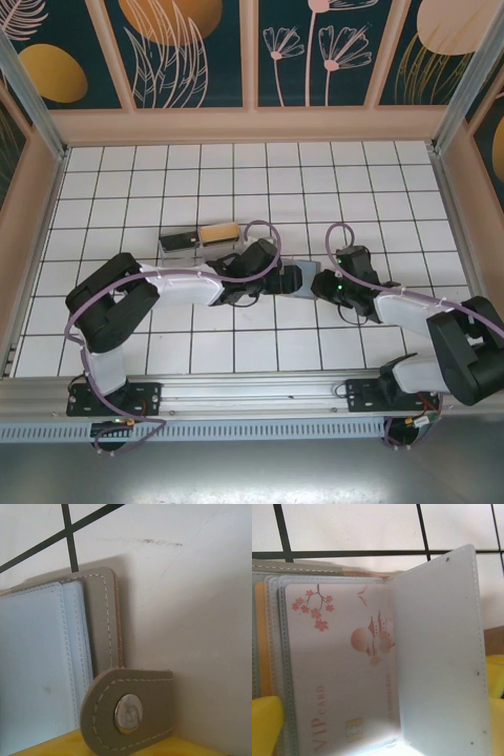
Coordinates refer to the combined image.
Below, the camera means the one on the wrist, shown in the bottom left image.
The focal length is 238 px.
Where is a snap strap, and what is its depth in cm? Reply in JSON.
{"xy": [126, 714], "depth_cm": 6.4}
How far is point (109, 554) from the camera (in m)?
0.096
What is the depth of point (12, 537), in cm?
12.6
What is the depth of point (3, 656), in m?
0.116
